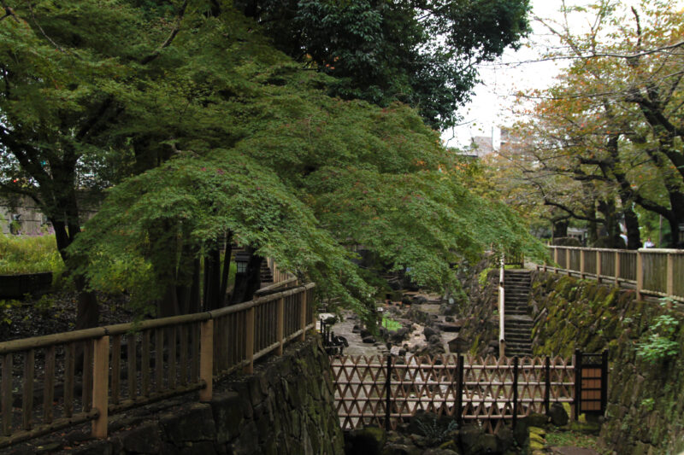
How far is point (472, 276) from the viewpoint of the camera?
41.1 metres

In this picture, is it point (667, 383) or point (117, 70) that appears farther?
point (667, 383)

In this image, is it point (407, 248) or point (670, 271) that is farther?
point (670, 271)

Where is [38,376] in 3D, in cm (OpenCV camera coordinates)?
(-533, 262, 970)

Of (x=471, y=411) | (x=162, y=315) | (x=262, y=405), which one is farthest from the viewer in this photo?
(x=471, y=411)

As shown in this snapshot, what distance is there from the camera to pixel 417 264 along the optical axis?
28.8 ft

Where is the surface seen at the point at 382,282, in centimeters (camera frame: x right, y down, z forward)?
(87, 119, 1185)

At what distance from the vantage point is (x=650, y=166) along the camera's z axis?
19297 mm

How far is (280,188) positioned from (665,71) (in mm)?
11734

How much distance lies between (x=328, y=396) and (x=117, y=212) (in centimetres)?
757

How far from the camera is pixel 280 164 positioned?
8.85 metres

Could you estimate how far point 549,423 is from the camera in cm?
1594

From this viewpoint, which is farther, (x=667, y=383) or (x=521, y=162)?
(x=521, y=162)

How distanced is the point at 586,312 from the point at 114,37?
1719 centimetres

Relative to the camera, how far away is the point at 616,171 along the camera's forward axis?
18969mm

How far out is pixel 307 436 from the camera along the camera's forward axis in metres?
9.62

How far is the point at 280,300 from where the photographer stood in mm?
9398

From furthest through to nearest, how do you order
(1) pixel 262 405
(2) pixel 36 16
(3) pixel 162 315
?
(3) pixel 162 315 → (2) pixel 36 16 → (1) pixel 262 405

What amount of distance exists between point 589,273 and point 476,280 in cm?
1753

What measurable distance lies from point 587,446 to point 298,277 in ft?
36.3

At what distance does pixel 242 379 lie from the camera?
7266 millimetres

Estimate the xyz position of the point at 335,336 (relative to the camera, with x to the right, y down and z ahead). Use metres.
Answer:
(-0.29, 4.89, 24.73)

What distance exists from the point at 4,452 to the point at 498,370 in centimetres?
1405
